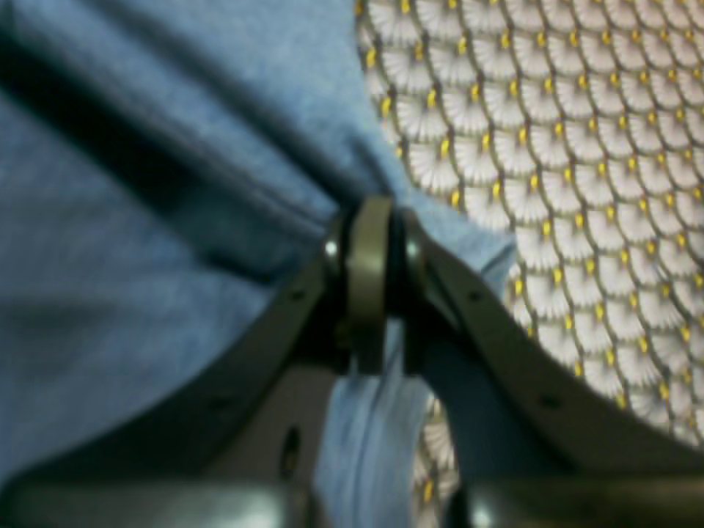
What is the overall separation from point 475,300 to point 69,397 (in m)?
0.152

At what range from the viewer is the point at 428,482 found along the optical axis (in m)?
0.196

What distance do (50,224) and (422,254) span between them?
0.466 feet

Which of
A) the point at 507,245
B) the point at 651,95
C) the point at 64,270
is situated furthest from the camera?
the point at 651,95

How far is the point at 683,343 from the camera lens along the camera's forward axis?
0.799ft

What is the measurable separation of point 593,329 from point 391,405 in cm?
14.0

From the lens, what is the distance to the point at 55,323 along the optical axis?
0.507ft

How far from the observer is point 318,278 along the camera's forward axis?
3.67 inches

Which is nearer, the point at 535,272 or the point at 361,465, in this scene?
the point at 361,465

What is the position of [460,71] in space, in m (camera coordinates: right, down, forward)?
(0.060, -0.106, 0.216)

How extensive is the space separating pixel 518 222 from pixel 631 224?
86mm

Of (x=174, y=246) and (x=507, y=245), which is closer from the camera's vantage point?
(x=174, y=246)

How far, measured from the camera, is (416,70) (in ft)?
0.687

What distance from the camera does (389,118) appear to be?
0.203 meters

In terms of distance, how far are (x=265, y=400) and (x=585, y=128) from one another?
0.257 m

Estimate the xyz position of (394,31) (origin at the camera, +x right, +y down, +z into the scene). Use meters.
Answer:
(0.022, -0.121, 0.208)

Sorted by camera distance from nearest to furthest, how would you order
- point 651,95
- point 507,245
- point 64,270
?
point 64,270 → point 507,245 → point 651,95

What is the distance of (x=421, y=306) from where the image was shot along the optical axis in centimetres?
8.9

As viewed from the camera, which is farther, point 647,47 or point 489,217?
point 647,47

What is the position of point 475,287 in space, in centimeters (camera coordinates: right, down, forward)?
(2.7, 0.5, 8.5)

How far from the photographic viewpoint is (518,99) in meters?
0.225

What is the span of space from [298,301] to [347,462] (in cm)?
10.9

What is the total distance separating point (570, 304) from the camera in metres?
0.224
